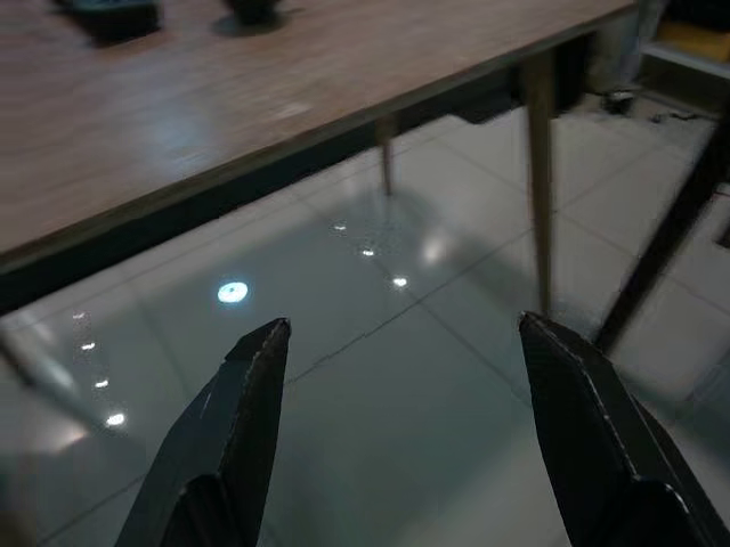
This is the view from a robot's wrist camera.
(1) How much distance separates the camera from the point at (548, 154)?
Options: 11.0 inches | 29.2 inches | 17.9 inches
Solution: 29.2 inches
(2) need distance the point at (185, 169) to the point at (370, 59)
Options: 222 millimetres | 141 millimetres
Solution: 222 millimetres
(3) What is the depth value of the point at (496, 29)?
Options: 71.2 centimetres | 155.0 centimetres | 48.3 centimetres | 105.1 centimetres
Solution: 48.3 centimetres
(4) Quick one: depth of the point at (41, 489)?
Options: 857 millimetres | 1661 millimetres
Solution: 857 millimetres
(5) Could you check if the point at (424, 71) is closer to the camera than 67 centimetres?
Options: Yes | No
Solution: Yes
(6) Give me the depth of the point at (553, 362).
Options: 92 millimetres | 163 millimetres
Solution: 92 millimetres
